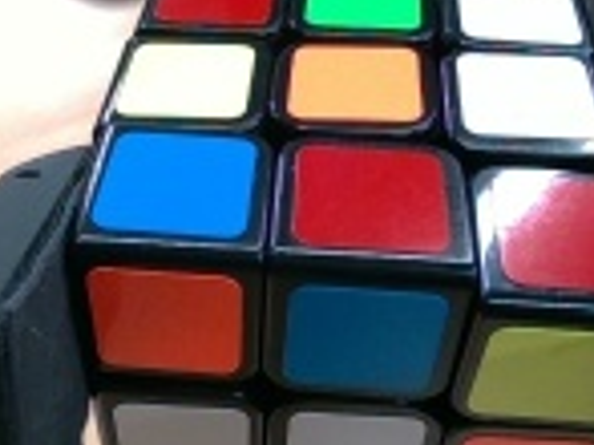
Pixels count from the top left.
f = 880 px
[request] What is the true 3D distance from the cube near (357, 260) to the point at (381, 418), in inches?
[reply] 0.8 in
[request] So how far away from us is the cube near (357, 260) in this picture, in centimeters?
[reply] 7.9 cm
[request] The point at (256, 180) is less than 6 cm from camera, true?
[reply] no
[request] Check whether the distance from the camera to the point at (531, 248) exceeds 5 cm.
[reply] yes
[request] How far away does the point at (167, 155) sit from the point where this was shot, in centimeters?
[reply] 8.6 cm
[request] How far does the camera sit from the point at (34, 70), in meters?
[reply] 0.376 m
